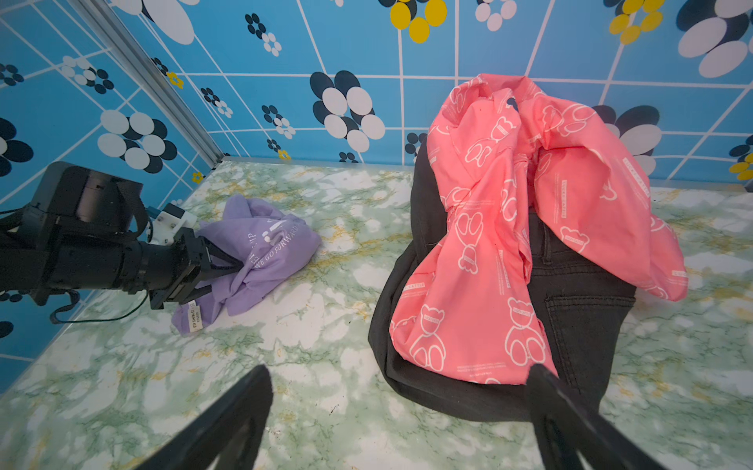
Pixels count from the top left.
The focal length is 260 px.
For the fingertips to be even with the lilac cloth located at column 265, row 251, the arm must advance 29 centimeters.
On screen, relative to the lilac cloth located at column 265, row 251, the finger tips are lower.
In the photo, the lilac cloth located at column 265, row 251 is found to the left of the gripper.
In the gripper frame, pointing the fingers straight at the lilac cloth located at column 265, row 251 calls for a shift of 20 centimeters to the left and 13 centimeters down.
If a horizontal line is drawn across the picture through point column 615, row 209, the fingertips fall below it.
